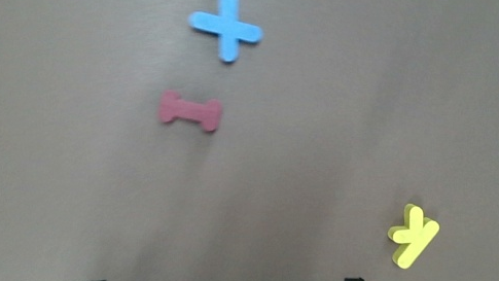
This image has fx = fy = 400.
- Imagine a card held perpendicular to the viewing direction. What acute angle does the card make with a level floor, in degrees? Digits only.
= 7
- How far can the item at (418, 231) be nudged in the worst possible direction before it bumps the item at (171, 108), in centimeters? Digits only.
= 11.5
